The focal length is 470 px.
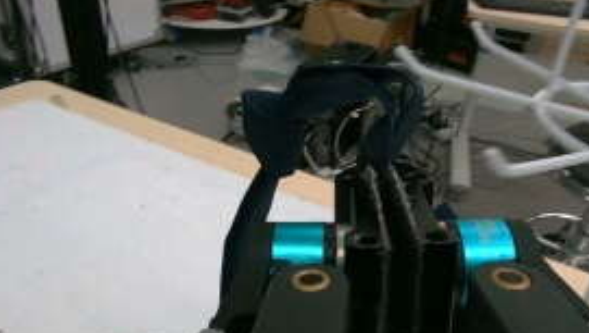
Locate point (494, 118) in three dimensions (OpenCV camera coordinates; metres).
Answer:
(1.011, -0.242, 2.327)

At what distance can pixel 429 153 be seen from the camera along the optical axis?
2.00 metres

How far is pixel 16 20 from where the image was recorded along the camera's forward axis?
122.5 cm

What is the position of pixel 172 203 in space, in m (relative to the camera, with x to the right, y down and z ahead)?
(-0.112, 0.035, 0.447)

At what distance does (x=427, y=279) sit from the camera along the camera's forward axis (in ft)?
0.25

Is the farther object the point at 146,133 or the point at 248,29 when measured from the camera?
the point at 248,29

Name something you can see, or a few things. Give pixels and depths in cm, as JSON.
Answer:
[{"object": "dark blue cloth", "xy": [327, 105], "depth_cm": 10.7}]

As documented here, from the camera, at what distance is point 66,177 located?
0.48m

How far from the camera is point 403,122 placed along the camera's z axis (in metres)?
0.11

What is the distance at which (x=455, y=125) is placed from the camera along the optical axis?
83.62 inches

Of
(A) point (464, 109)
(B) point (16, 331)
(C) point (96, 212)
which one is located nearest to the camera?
(B) point (16, 331)

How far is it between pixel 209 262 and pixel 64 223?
13.5 centimetres

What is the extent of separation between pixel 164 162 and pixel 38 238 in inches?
5.70

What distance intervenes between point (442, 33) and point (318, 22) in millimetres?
683

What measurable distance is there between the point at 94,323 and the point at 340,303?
0.31 meters

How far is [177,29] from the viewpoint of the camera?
2.92 meters

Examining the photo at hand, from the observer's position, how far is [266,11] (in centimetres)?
304.6

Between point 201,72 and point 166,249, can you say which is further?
point 201,72
